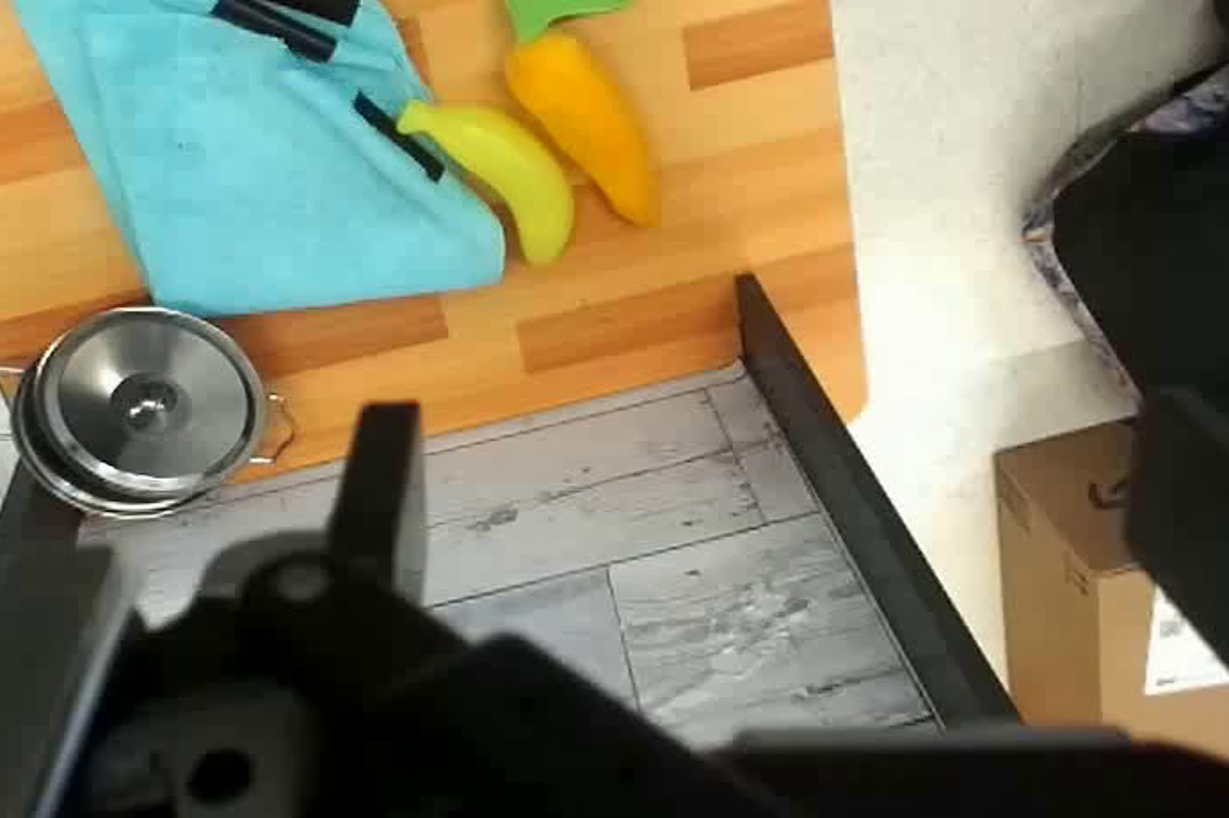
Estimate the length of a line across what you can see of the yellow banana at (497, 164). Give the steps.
Real span ≈ 7.8 cm
Endpoints: (441, 104), (568, 240)
Apparent span = √((568 - 441)² + (240 - 104)²) = 186 px
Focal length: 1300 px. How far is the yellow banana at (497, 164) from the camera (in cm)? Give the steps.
Depth = focal length · real span / apparent span = 1300 · 7.8 / 186 = 54.5 cm
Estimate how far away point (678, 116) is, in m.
0.557
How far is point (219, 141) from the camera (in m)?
0.517
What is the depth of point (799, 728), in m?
0.416
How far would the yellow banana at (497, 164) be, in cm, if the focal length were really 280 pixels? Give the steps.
Depth = focal length · real span / apparent span = 280 · 7.8 / 186 = 11.7 cm
